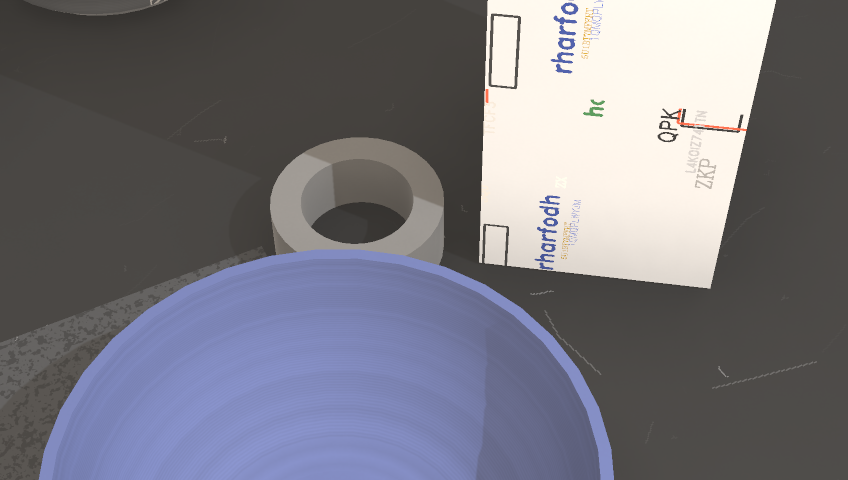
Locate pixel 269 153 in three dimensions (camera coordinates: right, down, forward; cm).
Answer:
(-4.8, -2.7, 46.0)

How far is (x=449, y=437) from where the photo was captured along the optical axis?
38.2 centimetres

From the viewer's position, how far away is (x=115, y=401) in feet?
1.182

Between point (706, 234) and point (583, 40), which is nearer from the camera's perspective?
point (583, 40)

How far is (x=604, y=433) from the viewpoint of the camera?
0.341 metres

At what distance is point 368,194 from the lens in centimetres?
44.4

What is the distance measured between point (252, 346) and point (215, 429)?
0.076 ft

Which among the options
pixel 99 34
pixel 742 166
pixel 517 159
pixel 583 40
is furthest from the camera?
pixel 99 34

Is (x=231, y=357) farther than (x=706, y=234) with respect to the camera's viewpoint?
No

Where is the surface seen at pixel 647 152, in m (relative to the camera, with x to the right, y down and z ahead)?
(0.058, -0.023, 0.386)

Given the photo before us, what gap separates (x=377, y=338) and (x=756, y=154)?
14.5cm

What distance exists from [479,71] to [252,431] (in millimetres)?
156

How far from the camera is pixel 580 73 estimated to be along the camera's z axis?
36.8cm

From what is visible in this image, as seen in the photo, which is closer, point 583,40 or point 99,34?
point 583,40

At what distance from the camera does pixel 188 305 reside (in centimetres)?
36.8

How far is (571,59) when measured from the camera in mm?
365

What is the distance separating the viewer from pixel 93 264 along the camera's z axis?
0.433m

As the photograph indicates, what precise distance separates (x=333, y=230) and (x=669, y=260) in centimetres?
9.8

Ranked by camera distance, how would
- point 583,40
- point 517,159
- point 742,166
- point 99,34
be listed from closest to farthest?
point 583,40
point 517,159
point 742,166
point 99,34

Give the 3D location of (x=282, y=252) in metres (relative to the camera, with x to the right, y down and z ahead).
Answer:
(-0.040, 0.004, 0.420)

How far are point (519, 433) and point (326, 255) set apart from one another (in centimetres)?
6.5

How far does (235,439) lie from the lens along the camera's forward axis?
1.255ft

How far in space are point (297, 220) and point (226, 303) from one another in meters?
0.050
